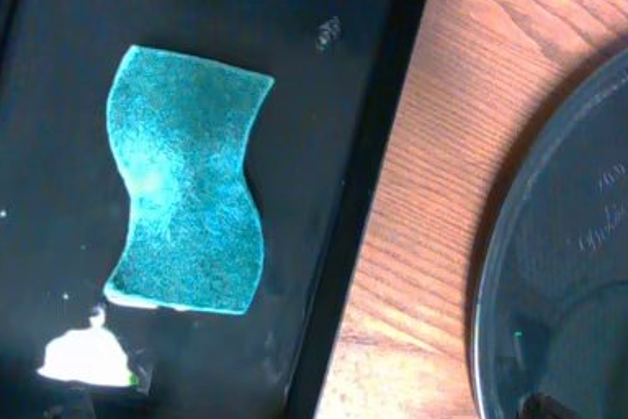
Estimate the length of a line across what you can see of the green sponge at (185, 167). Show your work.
Real size ≈ 11.3 cm
Edges: (179, 308), (191, 57)
Size in the image = √((191 - 179)² + (308 - 57)²) = 251 px
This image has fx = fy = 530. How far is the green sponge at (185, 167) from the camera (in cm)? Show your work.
Depth = focal length × real size / size in the image = 530 × 11.3 / 251 = 23.9 cm
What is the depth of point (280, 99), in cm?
27.2
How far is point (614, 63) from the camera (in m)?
0.293
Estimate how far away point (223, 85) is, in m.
0.242
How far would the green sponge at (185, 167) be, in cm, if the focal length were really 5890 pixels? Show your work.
Depth = focal length × real size / size in the image = 5890 × 11.3 / 251 = 265.2 cm
